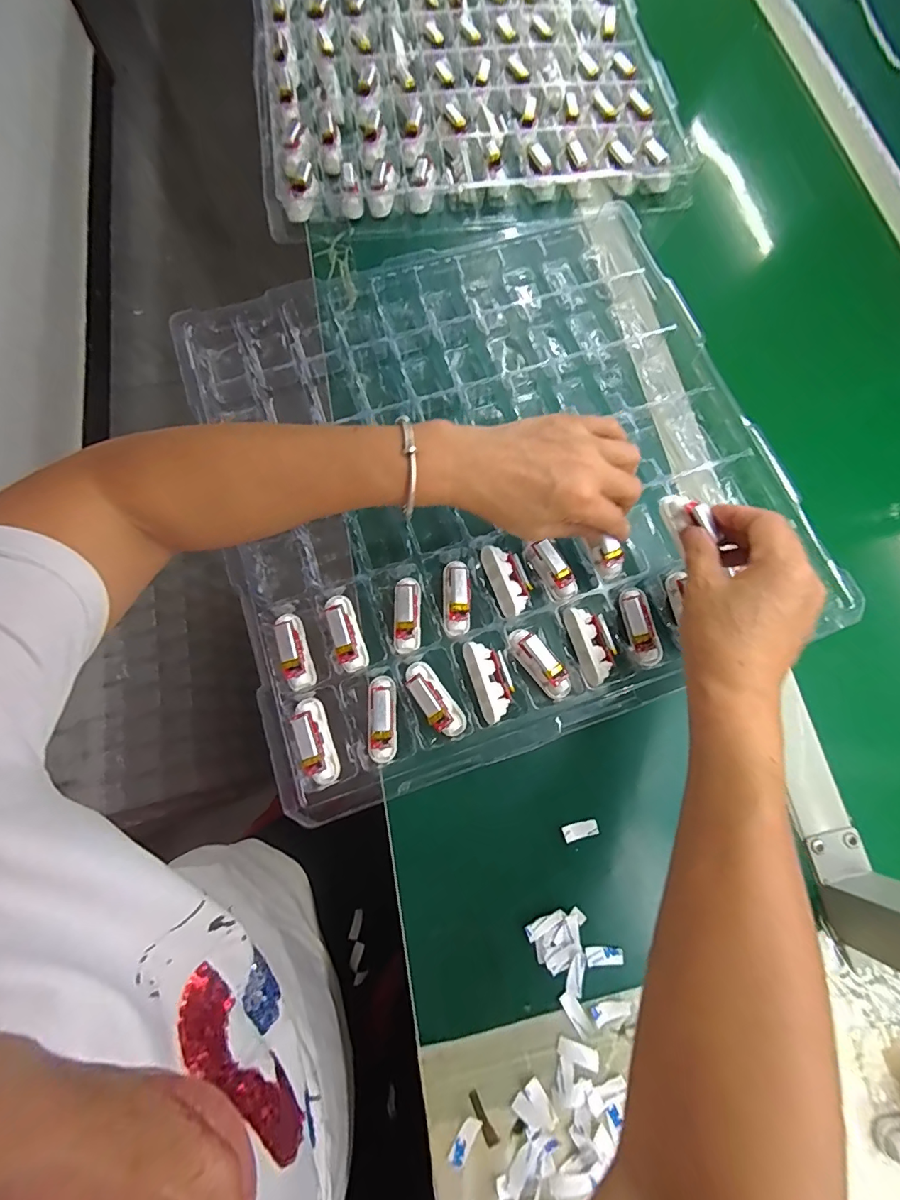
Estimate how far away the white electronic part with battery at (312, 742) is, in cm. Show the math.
Endpoints: (302, 699), (326, 787)
Actual size ~ 6.7 cm
Apparent size = sqrt((326 - 302)**2 + (787 - 699)**2) = 91 px
Focal length ~ 450 px
Distance from the camera = focal length * actual size / apparent size = 450 * 6.7 / 91 = 33.1 cm
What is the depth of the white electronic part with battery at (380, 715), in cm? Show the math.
Endpoints: (381, 675), (381, 766)
Actual size ~ 6.8 cm
Apparent size = 766 - 675 = 91 px
Distance from the camera = focal length * actual size / apparent size = 450 * 6.8 / 91 = 33.6 cm
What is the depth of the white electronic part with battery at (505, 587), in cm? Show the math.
Endpoints: (490, 545), (518, 616)
Actual size ~ 6.3 cm
Apparent size = sqrt((518 - 490)**2 + (616 - 545)**2) = 76 px
Distance from the camera = focal length * actual size / apparent size = 450 * 6.3 / 76 = 37.3 cm
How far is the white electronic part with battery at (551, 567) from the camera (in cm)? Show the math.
Endpoints: (534, 542), (570, 599)
Actual size ~ 5.5 cm
Apparent size = sqrt((570 - 534)**2 + (599 - 542)**2) = 67 px
Distance from the camera = focal length * actual size / apparent size = 450 * 5.5 / 67 = 36.9 cm
